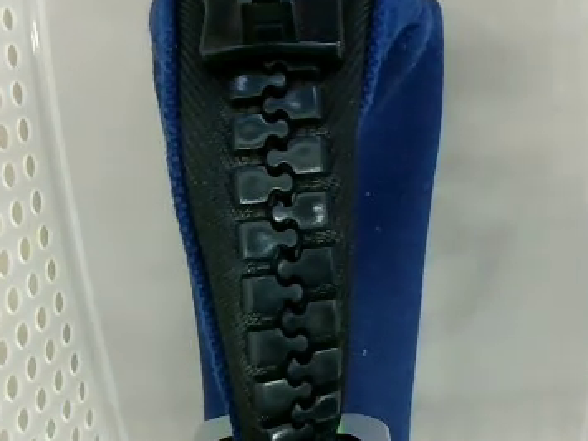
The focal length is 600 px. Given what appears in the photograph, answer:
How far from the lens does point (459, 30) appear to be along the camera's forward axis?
0.553ft

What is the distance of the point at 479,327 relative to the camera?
195 millimetres

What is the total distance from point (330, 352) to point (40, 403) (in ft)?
0.452

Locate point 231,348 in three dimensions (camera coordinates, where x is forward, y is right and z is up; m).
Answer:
(0.080, -0.008, -0.017)

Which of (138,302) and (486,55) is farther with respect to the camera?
(138,302)

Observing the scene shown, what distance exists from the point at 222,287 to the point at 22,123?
131mm

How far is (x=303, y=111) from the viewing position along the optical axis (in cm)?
7.5

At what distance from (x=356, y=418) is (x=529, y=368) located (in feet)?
0.364

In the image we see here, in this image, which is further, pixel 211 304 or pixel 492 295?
pixel 492 295

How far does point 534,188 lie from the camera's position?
0.180 metres

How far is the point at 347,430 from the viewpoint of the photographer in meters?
0.110

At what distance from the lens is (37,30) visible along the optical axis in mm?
179

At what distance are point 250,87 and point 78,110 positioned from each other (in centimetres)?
13.2

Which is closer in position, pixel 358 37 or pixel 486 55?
pixel 358 37

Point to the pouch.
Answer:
(398, 189)

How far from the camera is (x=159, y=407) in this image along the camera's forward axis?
0.217 meters

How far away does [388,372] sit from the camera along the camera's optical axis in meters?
0.146

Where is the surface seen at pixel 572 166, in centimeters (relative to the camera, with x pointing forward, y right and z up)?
(17.6, 8.8, 1.7)
